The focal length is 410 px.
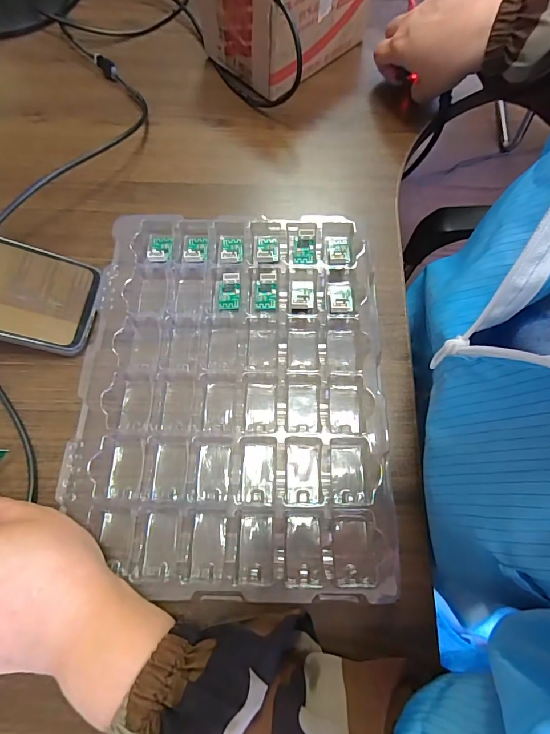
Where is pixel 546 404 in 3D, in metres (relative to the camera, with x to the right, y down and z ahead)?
(0.120, 0.017, 0.184)

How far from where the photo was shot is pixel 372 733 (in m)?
0.182

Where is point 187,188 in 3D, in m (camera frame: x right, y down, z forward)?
(-0.080, -0.164, 0.381)

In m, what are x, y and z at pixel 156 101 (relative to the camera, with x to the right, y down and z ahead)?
(-0.121, -0.271, 0.423)

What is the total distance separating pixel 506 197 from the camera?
0.861ft

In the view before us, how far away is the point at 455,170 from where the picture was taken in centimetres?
132.3

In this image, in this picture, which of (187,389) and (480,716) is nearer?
(480,716)

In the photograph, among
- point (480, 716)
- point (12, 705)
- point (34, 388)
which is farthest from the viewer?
point (34, 388)

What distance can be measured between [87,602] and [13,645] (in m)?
0.036

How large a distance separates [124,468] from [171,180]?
263 mm

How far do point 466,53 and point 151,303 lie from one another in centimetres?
31.9

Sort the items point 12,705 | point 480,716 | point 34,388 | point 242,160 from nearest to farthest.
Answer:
point 480,716, point 12,705, point 34,388, point 242,160

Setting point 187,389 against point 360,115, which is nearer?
point 187,389

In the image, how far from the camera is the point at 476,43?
0.320 meters

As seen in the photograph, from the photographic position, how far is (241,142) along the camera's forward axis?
1.324ft

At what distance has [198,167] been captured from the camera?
38.7 cm

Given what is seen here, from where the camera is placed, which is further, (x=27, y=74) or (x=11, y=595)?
(x=27, y=74)

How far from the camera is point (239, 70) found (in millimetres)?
419

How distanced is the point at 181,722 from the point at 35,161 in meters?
0.446

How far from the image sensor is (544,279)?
191 millimetres

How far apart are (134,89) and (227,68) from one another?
98 mm

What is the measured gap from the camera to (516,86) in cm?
32.9

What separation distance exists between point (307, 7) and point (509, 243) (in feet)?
0.985
